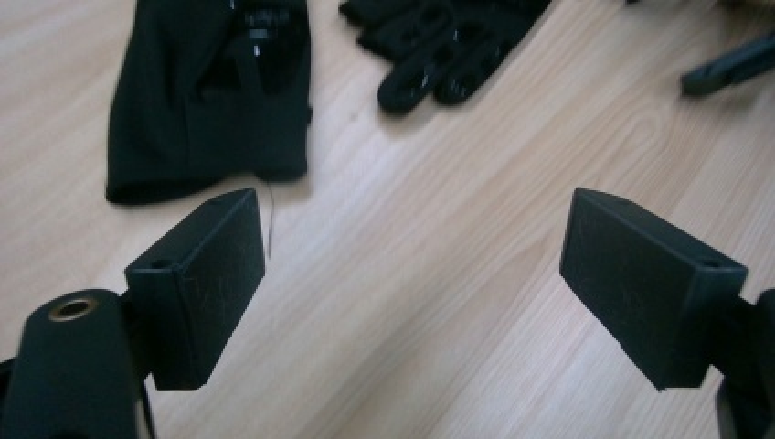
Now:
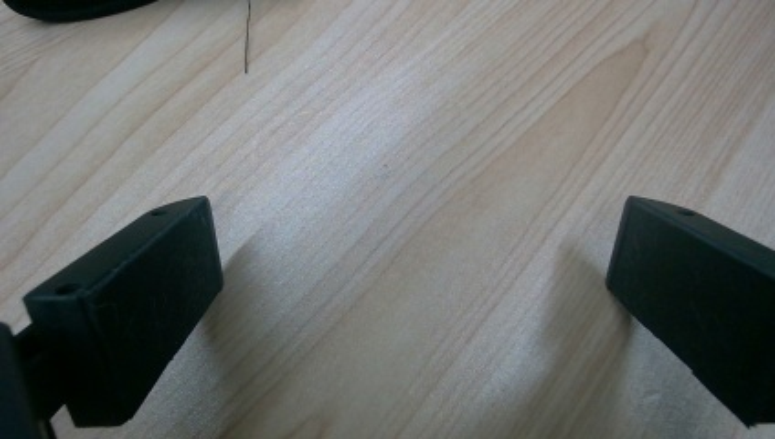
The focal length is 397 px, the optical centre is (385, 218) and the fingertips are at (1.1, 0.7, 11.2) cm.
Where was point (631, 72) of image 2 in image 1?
[529, 270]
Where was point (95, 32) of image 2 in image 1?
[164, 213]
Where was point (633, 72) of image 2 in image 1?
[530, 270]
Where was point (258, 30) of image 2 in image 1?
[278, 223]
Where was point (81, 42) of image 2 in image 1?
[154, 222]
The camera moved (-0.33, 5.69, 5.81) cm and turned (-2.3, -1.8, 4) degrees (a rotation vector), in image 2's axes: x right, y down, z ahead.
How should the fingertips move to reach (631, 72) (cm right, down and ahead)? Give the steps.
In image 1: (529, 270)
Lens distortion: small
Without the rotation = (529, 270) rotated by (2.3, 1.8, -4) degrees = (545, 244)
Parallax in y = 244 - 72 = 172 px
Pixels from centre = 244 - 218 = 26 px
Depth = (focal length * move down - pixels from centre * move ahead) / parallax = (397 * 5.69 - 26 * 5.81) / 172 = (2258.93 - 151.06) / 172 = 2107.87 / 172 = 12.3 cm
Right of the camera = (x - centre x) * depth / focal length = (631 - 385) * 12.3 / 397 = 7.6 cm
Down from the camera = (y - centre y) * depth / focal length = (72 - 218) * 12.3 / 397 = -4.5 cm
Offset = (right, down, depth) - fingertips = (7.6, -4.5, 12.3) - (1.1, 0.7, 11.2) = (6.5, -5.2, 1.1) cm
Would the fingertips close on that exact spot? no
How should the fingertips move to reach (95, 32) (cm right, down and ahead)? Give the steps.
In image 1: (164, 213)
Lens distortion: small
Without the rotation = (164, 213) rotated by (2.3, 1.8, -4) degrees = (180, 212)
Parallax in y = 212 - 32 = 180 px
Pixels from centre = 212 - 218 = -6 px
Depth = (focal length * move down - pixels from centre * move ahead) / parallax = (397 * 5.69 - (-6) * 5.81) / 180 = (2258.93 - (-34.86)) / 180 = 2293.79 / 180 = 12.7 cm
Right of the camera = (x - centre x) * depth / focal length = (95 - 385) * 12.7 / 397 = -9.3 cm
Down from the camera = (y - centre y) * depth / focal length = (32 - 218) * 12.7 / 397 = -6.0 cm
Offset = (right, down, depth) - fingertips = (-9.3, -6.0, 12.7) - (1.1, 0.7, 11.2) = (-10.4, -6.7, 1.5) cm
Would the fingertips close on that exact spot? no
